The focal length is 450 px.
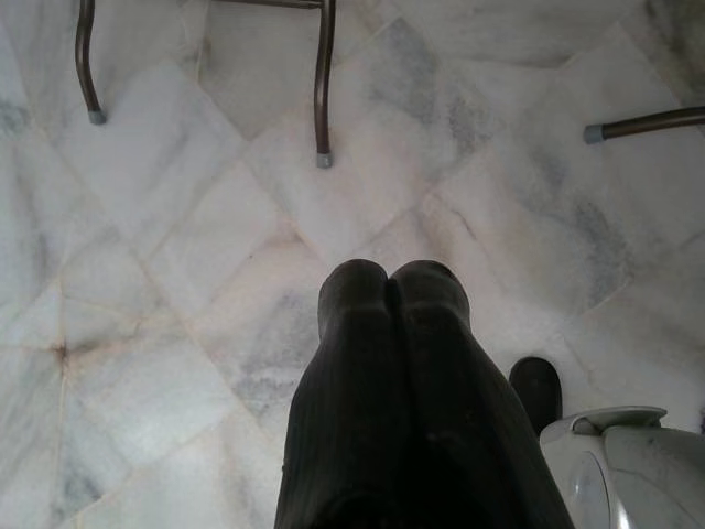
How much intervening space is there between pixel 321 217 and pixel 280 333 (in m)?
0.189

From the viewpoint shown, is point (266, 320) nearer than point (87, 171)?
Yes

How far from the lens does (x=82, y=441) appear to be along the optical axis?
75.6cm

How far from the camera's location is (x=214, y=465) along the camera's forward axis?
0.699 metres

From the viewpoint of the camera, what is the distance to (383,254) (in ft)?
2.243

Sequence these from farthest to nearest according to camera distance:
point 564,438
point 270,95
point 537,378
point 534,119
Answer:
1. point 270,95
2. point 534,119
3. point 537,378
4. point 564,438

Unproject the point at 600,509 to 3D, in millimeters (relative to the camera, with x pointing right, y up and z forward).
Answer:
(143, -145, 266)

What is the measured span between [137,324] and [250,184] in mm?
301

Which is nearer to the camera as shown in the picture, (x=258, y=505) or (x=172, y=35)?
(x=258, y=505)

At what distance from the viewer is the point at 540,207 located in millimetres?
652

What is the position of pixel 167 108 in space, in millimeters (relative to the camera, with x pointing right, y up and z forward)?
(-336, 274, 814)

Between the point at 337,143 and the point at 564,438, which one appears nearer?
the point at 564,438

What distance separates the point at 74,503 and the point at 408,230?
2.290ft

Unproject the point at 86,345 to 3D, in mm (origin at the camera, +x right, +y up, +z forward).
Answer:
(-462, -143, 778)

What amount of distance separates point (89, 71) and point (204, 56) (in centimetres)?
19.4

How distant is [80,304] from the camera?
31.23 inches

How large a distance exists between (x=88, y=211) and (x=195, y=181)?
21.9cm

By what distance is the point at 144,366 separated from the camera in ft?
2.450

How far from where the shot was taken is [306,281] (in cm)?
70.3

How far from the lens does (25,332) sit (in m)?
0.812

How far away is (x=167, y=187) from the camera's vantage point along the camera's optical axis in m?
0.786

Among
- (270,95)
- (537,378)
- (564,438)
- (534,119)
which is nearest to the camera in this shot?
(564,438)

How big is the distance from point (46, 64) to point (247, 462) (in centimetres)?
84.3
